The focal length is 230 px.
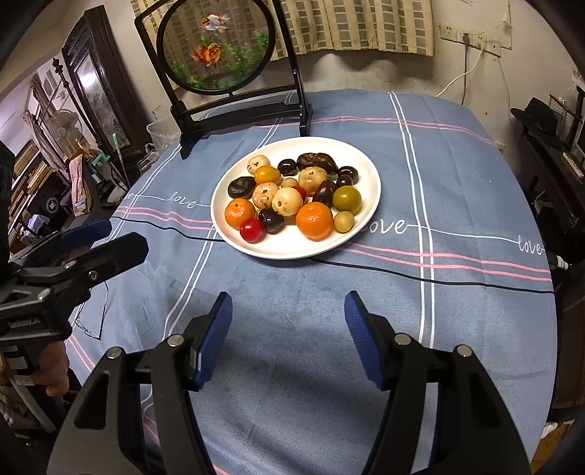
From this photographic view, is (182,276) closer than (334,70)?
Yes

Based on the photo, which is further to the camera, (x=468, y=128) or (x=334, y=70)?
(x=334, y=70)

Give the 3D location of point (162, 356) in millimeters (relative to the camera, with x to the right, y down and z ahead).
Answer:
(-46, 43, 64)

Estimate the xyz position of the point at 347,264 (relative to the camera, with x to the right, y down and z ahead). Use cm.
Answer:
(6.8, 3.1, 25.9)

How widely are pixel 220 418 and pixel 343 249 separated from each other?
0.25 meters

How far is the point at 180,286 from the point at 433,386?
0.35m

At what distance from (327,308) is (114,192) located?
2.65m

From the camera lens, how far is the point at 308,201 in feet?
1.08

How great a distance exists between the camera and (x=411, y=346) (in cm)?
6.9

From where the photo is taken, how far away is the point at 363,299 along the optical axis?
0.756 feet

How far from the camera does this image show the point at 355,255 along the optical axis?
0.865 ft

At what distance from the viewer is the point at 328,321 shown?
0.23 metres

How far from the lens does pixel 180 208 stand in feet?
1.32

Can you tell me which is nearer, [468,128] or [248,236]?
[248,236]

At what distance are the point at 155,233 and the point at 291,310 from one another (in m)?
0.31

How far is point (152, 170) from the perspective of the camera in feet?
1.79

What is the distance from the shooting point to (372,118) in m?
0.42

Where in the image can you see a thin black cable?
(455, 283)
